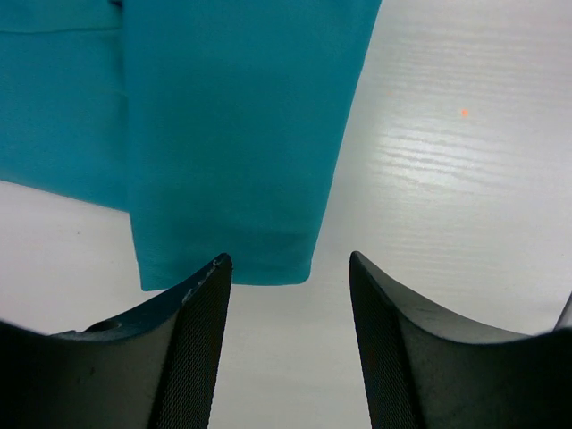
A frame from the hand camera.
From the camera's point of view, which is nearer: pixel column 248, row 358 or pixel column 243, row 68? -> pixel column 243, row 68
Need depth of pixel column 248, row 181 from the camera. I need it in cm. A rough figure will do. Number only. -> 16
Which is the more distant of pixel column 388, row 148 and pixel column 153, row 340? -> pixel column 388, row 148
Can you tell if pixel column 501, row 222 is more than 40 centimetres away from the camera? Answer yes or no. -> no
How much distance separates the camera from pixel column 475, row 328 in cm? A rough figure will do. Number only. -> 8
